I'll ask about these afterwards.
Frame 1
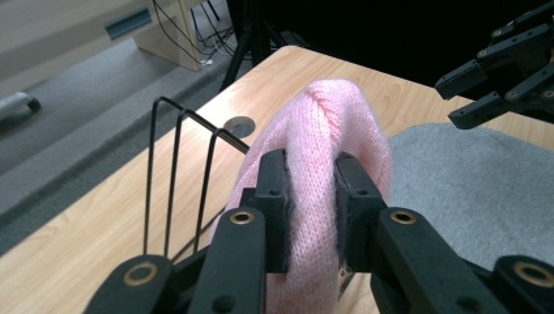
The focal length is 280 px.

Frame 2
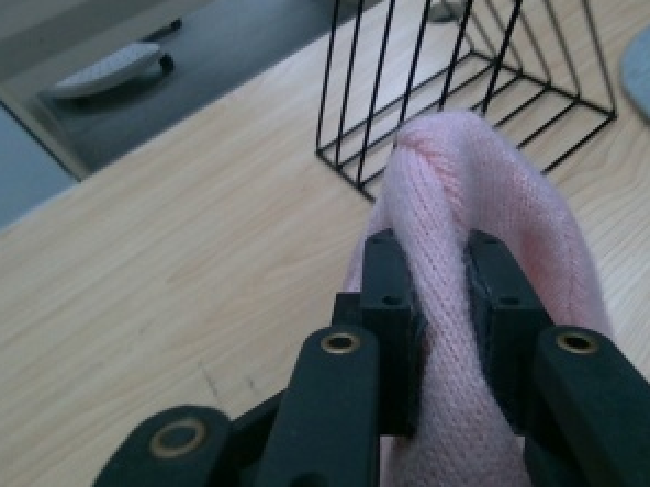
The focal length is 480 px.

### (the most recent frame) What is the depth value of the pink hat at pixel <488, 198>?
Its depth is about 13.6 cm.

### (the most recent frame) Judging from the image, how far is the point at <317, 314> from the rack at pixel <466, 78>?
approx 26.6 cm

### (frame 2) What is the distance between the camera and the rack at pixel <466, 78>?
The rack at pixel <466, 78> sits about 42.8 cm away.

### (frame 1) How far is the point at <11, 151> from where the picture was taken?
Roughly 125.8 cm.

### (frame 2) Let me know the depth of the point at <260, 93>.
Maybe 50.4 cm.

